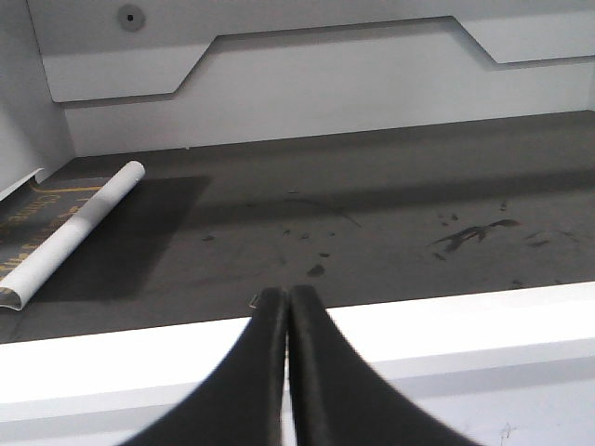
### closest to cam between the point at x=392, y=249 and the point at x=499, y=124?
The point at x=392, y=249

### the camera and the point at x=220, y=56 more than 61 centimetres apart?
Yep

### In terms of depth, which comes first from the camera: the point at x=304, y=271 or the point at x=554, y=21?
The point at x=304, y=271

